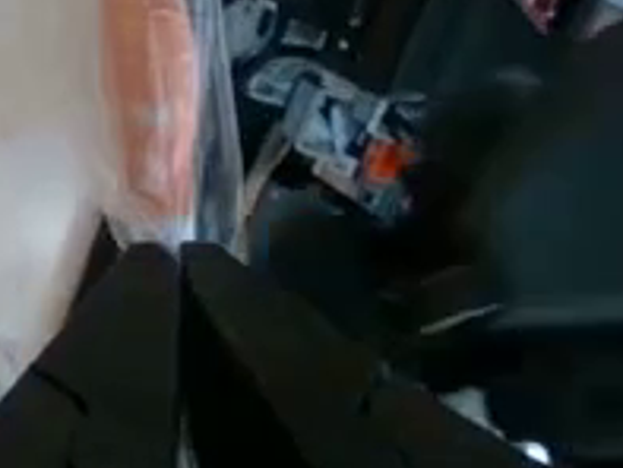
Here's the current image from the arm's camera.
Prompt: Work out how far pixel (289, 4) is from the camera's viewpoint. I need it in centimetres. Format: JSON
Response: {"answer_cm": 57.4}

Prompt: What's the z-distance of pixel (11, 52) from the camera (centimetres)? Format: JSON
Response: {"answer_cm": 36.7}

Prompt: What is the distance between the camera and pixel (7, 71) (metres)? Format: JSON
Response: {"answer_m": 0.372}

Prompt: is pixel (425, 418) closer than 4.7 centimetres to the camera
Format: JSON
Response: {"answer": false}

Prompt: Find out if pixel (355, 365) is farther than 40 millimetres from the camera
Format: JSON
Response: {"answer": true}

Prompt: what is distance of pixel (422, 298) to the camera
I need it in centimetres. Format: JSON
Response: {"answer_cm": 20.3}

